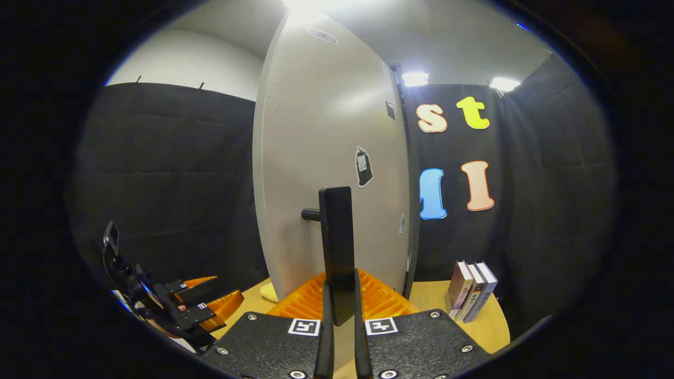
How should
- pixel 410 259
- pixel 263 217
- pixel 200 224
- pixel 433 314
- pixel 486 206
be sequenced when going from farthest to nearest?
pixel 200 224
pixel 486 206
pixel 410 259
pixel 263 217
pixel 433 314

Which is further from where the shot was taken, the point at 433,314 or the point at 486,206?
the point at 486,206

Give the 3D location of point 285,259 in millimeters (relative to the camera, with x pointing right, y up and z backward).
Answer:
(-40, -60, -125)

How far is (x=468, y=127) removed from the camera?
763mm

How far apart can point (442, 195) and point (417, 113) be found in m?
0.55

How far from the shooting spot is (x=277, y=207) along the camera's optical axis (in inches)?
4.90

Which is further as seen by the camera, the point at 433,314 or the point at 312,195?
the point at 312,195

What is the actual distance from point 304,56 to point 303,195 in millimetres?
168

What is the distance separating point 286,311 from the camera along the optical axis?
0.268 ft

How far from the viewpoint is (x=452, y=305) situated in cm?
41.3

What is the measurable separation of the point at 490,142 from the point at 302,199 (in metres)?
1.07

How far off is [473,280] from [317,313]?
557 mm

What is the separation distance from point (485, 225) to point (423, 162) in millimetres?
519

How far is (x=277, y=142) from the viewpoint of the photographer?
0.414ft

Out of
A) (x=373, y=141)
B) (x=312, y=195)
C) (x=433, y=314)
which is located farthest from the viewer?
(x=373, y=141)

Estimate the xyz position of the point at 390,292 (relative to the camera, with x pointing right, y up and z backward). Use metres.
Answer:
(0.035, -0.079, -0.100)

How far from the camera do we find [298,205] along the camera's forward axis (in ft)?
0.46

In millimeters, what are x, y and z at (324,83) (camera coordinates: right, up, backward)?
(-15, 133, -168)

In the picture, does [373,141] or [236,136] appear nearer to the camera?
[373,141]

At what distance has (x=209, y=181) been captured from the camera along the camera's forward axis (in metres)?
0.88

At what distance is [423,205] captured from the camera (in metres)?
0.85

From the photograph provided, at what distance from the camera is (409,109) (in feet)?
1.28

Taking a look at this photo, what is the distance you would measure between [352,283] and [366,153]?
0.572 ft
